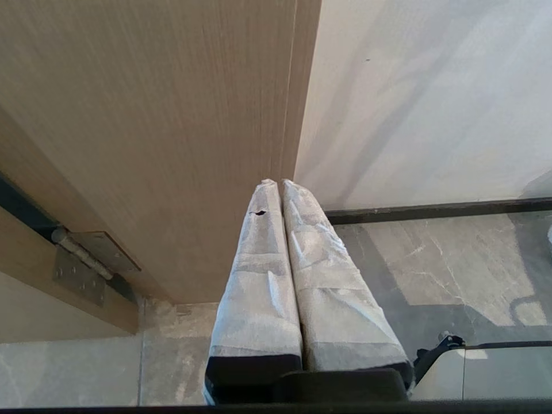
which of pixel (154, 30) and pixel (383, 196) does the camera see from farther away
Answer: pixel (383, 196)
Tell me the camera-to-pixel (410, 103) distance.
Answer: 0.51 m from the camera.
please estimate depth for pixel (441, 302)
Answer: Pixel (441, 302) sits about 0.75 m away.
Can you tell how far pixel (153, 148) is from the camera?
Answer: About 0.29 m.
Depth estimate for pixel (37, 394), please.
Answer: The camera is 0.64 m from pixel (37, 394).
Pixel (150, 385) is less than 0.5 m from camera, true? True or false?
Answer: False
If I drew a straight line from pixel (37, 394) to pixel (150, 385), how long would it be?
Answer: I'd say 0.21 m.
